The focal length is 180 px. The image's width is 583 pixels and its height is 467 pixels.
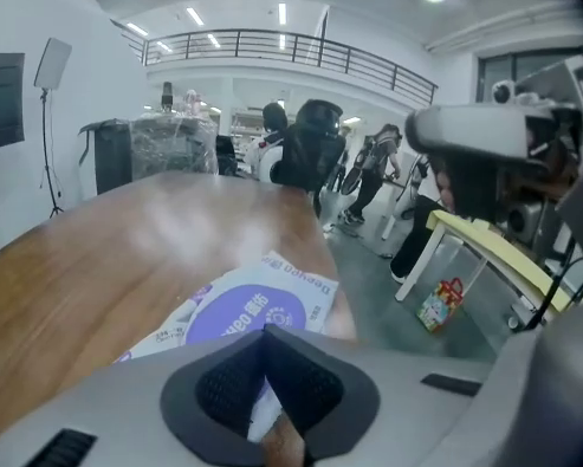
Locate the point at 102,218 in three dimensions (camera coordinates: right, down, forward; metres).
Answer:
(-0.363, -0.035, 0.233)

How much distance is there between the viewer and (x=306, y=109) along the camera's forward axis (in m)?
0.858

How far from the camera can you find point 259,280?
0.169m

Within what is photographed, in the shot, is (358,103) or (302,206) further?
(358,103)

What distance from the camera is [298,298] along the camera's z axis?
16.2 centimetres

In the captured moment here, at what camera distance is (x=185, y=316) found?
12.0 cm

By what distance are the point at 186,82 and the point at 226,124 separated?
5.491 feet

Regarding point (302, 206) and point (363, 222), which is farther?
point (363, 222)

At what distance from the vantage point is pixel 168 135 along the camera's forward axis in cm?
88.0

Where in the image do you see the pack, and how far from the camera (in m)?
(248, 311), 0.138 m

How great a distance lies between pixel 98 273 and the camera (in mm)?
138

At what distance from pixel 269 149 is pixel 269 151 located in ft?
0.102

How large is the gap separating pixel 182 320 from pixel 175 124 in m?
1.214

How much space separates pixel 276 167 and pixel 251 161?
352 mm

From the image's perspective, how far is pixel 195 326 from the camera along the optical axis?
4.46 inches

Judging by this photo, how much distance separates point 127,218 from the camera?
0.841ft

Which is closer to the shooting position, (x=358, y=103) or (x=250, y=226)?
(x=250, y=226)

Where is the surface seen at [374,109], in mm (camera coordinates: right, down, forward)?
(2149, -3082, 3899)
